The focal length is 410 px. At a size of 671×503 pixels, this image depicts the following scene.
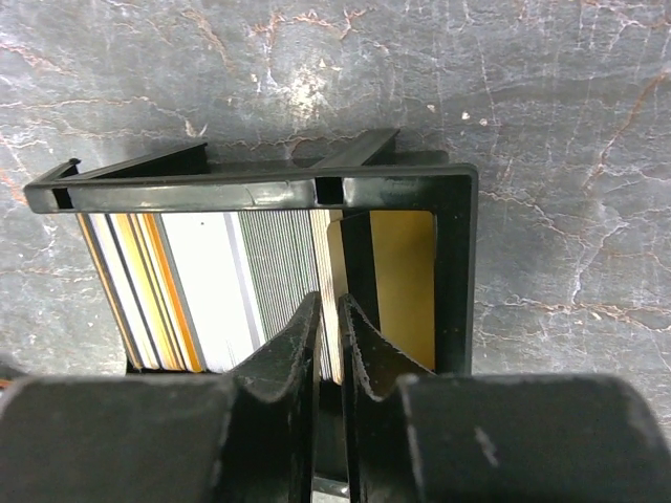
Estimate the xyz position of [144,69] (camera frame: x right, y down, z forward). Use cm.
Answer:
(-8.8, -8.6, 19.0)

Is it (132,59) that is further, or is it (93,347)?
(93,347)

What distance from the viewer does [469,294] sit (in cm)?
11.5

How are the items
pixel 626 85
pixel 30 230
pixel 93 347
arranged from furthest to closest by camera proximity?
1. pixel 93 347
2. pixel 30 230
3. pixel 626 85

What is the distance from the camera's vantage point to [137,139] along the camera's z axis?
20.7cm

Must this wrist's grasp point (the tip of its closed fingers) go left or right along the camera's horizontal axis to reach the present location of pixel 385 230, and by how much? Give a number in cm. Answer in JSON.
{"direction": "right", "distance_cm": 1.9}

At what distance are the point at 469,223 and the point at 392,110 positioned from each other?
0.081 meters

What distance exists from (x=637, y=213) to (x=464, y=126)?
0.074 metres

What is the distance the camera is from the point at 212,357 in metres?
0.184

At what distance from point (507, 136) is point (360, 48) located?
67 mm

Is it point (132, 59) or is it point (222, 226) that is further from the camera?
point (132, 59)

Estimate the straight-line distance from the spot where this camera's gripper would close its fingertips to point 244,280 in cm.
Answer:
3.5

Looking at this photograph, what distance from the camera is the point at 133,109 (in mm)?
200

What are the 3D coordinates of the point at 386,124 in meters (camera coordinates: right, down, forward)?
(0.022, -0.053, 0.169)

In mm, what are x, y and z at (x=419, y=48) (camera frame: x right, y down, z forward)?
(33, -77, 154)

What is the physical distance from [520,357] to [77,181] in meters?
0.198

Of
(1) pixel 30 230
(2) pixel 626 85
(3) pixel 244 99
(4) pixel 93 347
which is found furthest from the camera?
(4) pixel 93 347

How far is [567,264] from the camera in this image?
171 millimetres

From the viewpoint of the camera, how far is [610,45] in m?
0.138

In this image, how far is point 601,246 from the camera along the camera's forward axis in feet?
0.538

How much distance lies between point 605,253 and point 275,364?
148 mm

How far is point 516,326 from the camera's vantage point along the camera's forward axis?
0.188 m

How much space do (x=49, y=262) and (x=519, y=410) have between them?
30.4 cm

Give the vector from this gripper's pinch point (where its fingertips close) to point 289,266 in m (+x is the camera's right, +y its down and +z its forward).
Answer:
(-0.014, -0.012, 0.003)

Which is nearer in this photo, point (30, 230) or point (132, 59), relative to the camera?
point (132, 59)

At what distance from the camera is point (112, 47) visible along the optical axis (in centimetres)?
19.0

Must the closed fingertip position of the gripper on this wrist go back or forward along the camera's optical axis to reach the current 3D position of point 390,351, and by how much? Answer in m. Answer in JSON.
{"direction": "back", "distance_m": 0.059}
